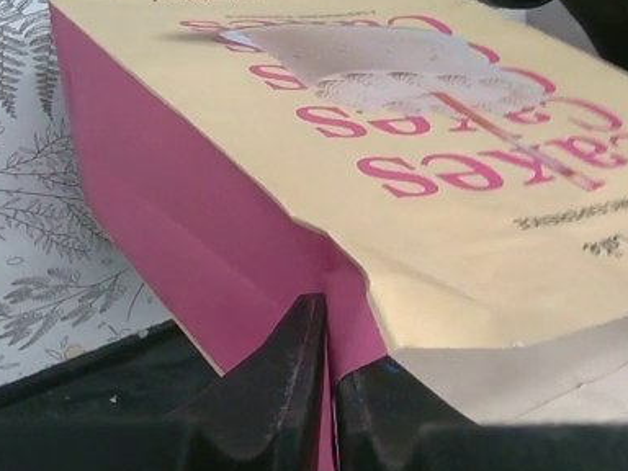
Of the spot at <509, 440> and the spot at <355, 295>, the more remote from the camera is the spot at <355, 295>.
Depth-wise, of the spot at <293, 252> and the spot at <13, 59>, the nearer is the spot at <293, 252>.
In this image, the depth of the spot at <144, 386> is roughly 38 cm.
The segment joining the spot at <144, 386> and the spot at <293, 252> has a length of 26 cm.
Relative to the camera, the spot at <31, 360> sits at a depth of 35 cm.
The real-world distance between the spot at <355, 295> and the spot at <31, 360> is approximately 28 cm.
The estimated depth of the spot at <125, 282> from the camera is 37 cm.
